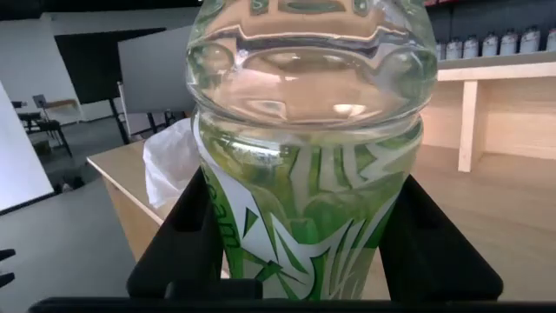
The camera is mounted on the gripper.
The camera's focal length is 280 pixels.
[INFO] est. distance the spot at (505, 148) to the spot at (532, 234) (centimetres): 22.4
[INFO] depth of the spot at (135, 176) (centimetres): 80.4
[INFO] depth of the spot at (467, 110) (centimetres): 45.6
[INFO] the spot at (371, 288) or the spot at (505, 148) farther away: spot at (505, 148)
[INFO] the spot at (532, 234) distance to camera (centimetres): 33.5
